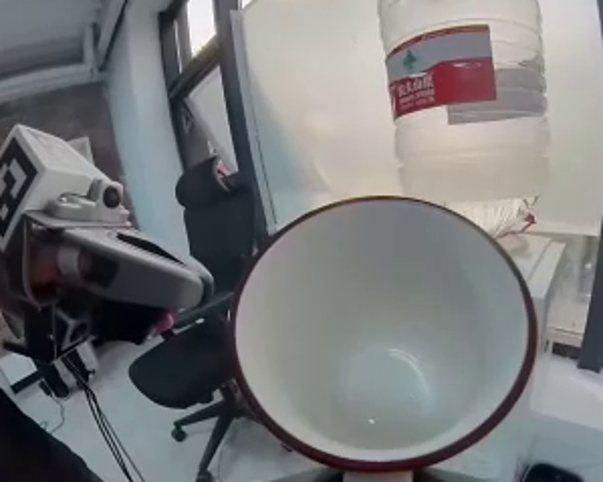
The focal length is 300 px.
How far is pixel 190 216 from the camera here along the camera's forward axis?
4.861 ft

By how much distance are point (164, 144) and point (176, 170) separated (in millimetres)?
229

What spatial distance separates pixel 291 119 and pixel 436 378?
1.630 metres

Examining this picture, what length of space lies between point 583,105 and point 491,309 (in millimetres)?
933

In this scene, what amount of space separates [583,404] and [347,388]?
0.889 metres

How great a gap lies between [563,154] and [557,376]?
66.5cm

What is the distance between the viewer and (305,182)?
161.6 cm

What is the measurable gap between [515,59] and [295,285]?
0.426 meters

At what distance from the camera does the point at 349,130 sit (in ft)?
4.260

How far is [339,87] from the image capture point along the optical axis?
1286 mm

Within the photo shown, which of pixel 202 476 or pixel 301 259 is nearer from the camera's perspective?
pixel 301 259

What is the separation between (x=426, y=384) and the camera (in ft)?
0.289

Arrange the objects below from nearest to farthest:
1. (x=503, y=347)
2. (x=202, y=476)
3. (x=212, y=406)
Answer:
(x=503, y=347)
(x=202, y=476)
(x=212, y=406)

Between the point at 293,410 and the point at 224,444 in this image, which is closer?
the point at 293,410

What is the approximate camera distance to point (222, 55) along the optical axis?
5.647 ft

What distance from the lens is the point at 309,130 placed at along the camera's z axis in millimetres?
1497

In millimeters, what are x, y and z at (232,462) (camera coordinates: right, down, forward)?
(-349, 913, 1114)

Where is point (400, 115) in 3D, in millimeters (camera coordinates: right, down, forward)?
(138, -193, 442)

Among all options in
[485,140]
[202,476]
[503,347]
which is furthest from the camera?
[202,476]

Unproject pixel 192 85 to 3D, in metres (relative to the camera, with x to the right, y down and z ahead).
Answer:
(-0.837, -1.159, 2.302)

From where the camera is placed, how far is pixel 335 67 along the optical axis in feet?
4.200

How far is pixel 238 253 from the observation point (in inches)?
50.20

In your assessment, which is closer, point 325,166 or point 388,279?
point 388,279
